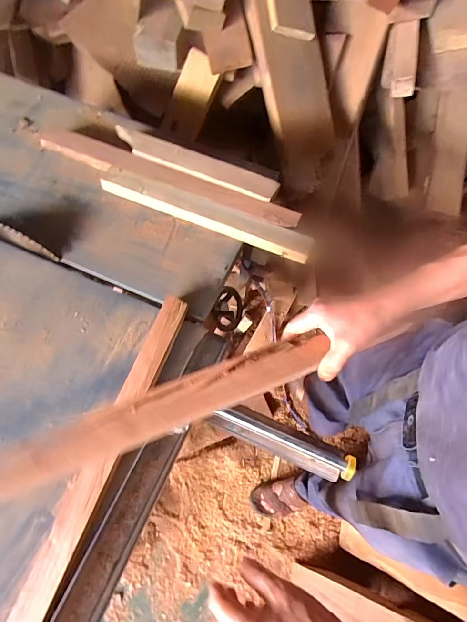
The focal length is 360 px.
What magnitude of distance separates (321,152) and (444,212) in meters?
0.47

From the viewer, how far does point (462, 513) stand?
0.29 m

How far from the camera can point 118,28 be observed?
1.05 metres

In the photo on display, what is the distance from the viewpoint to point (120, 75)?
113.0 centimetres

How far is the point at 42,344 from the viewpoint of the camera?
619 millimetres

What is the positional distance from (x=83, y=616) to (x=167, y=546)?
0.72m

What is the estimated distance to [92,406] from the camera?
58.3 centimetres

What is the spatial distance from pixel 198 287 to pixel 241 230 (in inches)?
5.61

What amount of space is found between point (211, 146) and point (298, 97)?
0.34 metres

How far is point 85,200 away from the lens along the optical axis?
751mm

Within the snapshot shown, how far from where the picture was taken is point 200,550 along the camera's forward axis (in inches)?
43.67

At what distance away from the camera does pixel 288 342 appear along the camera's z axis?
0.47 metres

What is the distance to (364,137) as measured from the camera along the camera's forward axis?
3.963 ft

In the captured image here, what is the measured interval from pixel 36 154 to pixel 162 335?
0.54 metres

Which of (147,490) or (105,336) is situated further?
(105,336)

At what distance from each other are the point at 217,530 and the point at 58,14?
171.2cm

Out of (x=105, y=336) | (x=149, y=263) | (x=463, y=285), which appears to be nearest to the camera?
(x=463, y=285)

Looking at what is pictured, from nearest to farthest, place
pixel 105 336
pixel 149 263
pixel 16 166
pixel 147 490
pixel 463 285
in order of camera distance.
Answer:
pixel 463 285 < pixel 147 490 < pixel 105 336 < pixel 149 263 < pixel 16 166

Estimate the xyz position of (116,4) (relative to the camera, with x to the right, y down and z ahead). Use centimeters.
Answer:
(-32.4, -85.3, 99.1)

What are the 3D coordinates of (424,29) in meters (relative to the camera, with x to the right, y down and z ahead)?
(0.521, -0.768, 0.972)

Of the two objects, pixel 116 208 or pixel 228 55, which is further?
pixel 228 55

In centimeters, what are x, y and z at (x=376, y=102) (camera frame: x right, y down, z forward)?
(47.3, -68.8, 117.5)

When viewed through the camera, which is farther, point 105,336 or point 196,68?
point 196,68
